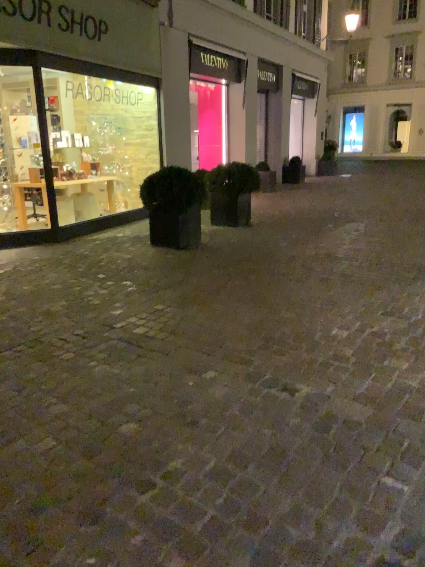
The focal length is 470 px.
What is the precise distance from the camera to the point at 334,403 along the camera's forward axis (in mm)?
2492

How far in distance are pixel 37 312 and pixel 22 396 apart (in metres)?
1.42

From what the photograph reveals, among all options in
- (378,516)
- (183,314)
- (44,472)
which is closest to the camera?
(378,516)

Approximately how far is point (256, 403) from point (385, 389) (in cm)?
73

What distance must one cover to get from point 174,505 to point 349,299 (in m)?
2.69

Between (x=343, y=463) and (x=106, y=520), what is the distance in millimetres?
1009

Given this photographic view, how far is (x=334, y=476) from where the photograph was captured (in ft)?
6.43

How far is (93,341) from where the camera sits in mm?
3359

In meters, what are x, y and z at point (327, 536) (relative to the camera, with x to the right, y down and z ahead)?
(0.41, 0.91, 1.66)

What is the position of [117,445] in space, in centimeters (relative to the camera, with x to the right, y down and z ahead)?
(-43, 77, 217)

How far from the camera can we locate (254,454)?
2.09 meters

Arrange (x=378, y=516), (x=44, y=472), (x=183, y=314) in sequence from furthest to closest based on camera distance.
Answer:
(x=183, y=314), (x=44, y=472), (x=378, y=516)

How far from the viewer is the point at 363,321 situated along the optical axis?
3559mm

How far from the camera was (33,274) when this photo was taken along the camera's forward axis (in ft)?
16.4

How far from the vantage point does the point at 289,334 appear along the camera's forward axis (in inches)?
132

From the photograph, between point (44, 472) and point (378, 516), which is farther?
point (44, 472)

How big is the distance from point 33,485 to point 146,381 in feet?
3.07

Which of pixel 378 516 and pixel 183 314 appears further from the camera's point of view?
pixel 183 314

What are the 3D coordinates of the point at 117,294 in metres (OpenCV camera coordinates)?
(-0.87, 0.16, 4.35)

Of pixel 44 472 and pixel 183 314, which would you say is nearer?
pixel 44 472

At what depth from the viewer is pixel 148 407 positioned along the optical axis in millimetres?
2484

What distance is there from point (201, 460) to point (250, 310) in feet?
6.27

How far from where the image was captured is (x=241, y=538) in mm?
1650
